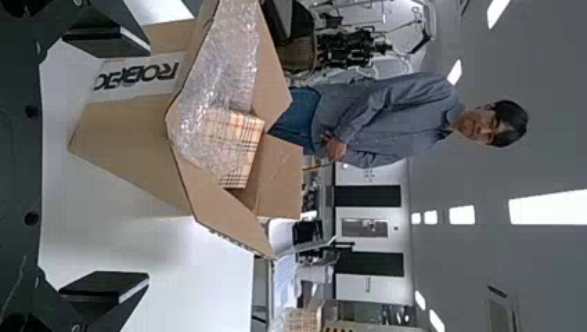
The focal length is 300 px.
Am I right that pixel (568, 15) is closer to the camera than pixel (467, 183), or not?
yes

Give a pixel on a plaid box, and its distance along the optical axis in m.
(241, 148), 0.36 m

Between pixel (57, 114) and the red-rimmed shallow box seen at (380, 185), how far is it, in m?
I can't spot any red-rimmed shallow box.

